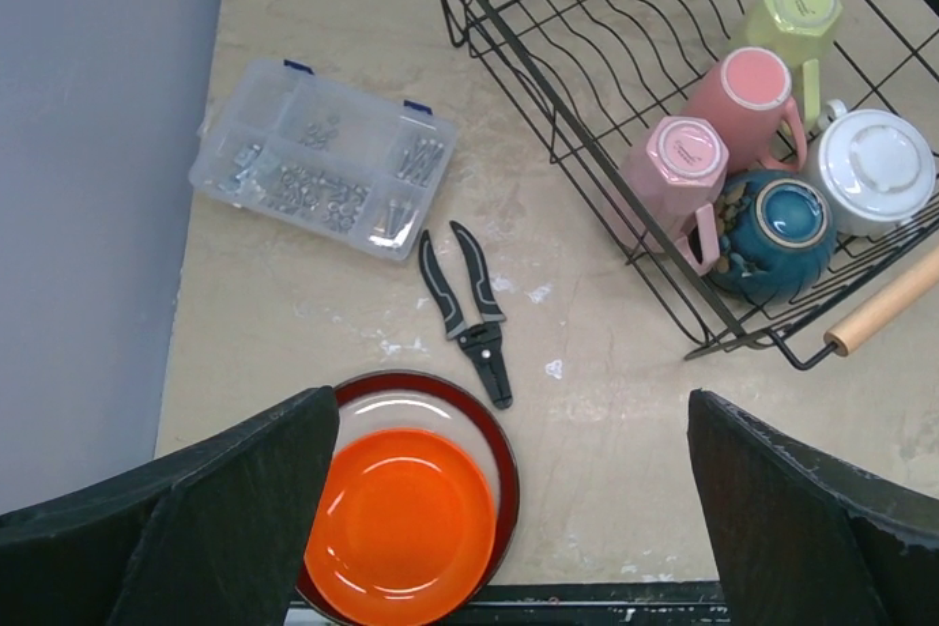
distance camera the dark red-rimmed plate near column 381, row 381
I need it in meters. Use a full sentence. From where the picture was taken, the dark red-rimmed plate near column 381, row 381 is about 0.495 metres away.
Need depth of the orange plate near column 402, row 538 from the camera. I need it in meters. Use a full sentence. The z-distance from the camera to the orange plate near column 402, row 538 is 0.471 metres.
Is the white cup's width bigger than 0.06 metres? Yes
